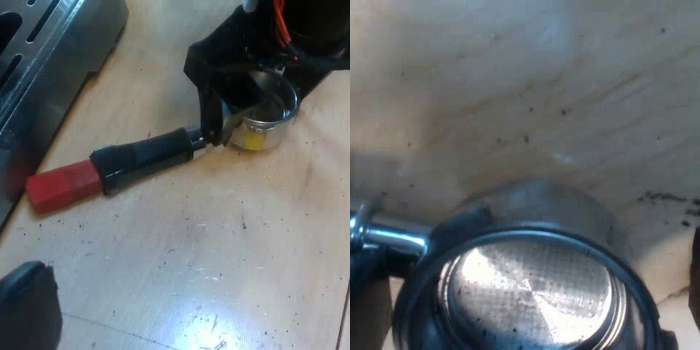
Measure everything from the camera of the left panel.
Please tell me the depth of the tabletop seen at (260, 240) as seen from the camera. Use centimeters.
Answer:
Approximately 31.3 cm.
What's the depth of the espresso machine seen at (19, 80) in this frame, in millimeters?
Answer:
Approximately 300 mm.
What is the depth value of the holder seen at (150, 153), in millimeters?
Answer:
Approximately 313 mm.
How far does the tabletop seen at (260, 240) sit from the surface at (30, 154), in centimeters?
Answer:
Approximately 17.0 cm.
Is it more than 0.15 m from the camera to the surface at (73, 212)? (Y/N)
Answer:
Y.
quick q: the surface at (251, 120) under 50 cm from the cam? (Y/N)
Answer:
Y.
